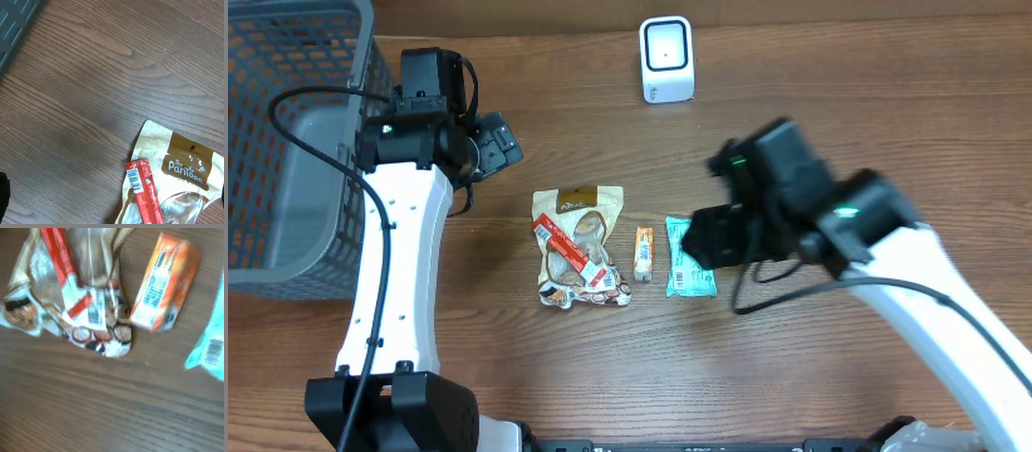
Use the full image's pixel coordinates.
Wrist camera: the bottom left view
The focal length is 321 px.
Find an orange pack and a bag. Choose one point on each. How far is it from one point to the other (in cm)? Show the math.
Orange pack: pixel (164, 282), depth ≈ 24.9 cm
Bag: pixel (79, 259), depth ≈ 31.1 cm
Gap across the image ≈ 8.4 cm
Depth gap = 31.1 − 24.9 = 6.2 cm
Distance = √(gap across the image² + depth gap²) = √(8.4² + 6.2²) = 10.4 cm
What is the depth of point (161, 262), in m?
0.249
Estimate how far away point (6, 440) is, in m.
0.420
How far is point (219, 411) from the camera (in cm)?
29.4
